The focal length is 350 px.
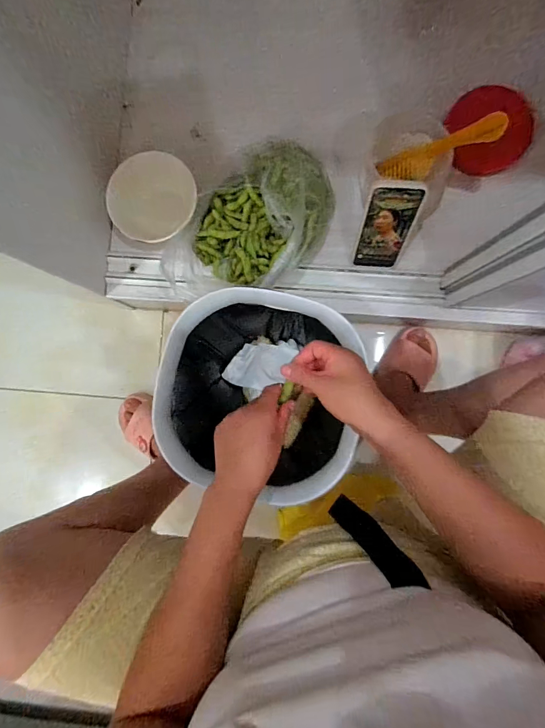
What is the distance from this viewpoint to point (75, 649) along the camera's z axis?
32.6cm

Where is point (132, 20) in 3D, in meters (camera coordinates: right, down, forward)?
(-0.256, -0.625, 0.639)

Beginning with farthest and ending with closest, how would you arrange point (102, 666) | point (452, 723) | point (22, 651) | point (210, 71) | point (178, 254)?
point (210, 71)
point (178, 254)
point (22, 651)
point (102, 666)
point (452, 723)

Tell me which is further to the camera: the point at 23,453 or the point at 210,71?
the point at 23,453

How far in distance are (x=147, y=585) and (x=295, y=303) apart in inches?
14.54

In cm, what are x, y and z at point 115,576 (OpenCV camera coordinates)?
(-16.3, 22.0, 36.7)

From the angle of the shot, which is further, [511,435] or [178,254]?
[178,254]

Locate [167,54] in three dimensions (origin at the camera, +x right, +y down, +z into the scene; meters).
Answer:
(-0.203, -0.595, 0.678)

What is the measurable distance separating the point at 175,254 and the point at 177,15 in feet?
1.557

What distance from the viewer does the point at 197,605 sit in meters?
0.326

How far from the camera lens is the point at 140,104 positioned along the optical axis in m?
0.691

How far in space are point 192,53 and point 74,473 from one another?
1.019m

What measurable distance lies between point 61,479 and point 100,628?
2.424ft

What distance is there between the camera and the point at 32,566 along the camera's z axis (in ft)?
1.366

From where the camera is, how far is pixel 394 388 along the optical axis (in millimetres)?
713

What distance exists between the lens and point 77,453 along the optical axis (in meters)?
0.958

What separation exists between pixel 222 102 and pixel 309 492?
2.548 ft

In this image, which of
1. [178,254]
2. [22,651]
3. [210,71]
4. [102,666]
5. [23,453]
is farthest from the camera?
[23,453]

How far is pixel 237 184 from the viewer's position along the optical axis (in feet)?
1.961

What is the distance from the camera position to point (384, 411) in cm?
35.6

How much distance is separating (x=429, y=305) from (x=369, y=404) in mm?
369

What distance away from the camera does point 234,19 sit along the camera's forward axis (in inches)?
26.17

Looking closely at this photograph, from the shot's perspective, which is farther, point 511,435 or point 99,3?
point 99,3
